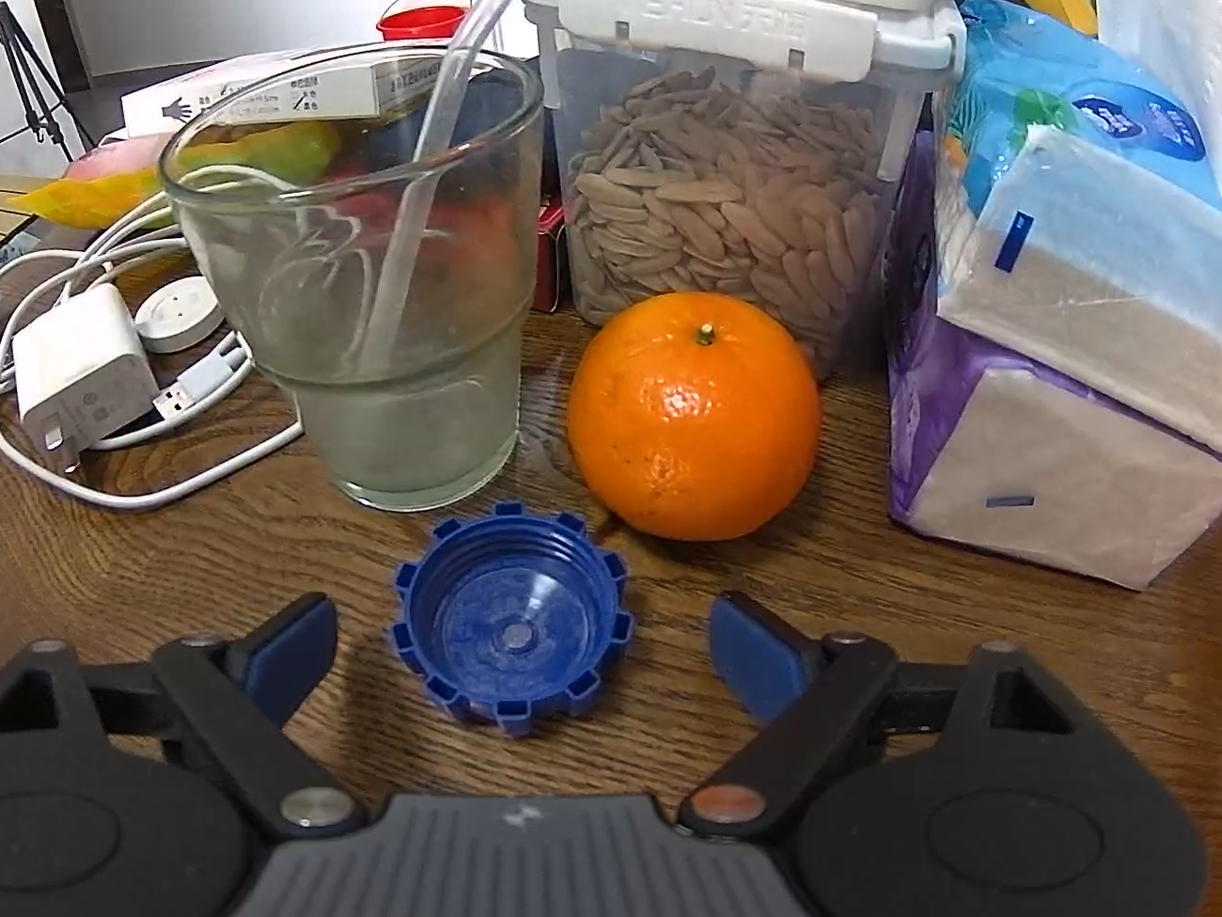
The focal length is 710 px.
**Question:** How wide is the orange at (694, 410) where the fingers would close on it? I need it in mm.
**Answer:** Roughly 64 mm.

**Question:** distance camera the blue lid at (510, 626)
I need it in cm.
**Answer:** Roughly 15.8 cm.

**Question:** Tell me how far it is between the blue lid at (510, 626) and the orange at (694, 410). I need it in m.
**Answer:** Roughly 0.065 m.

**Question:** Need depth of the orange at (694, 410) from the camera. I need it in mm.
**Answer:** Roughly 156 mm.

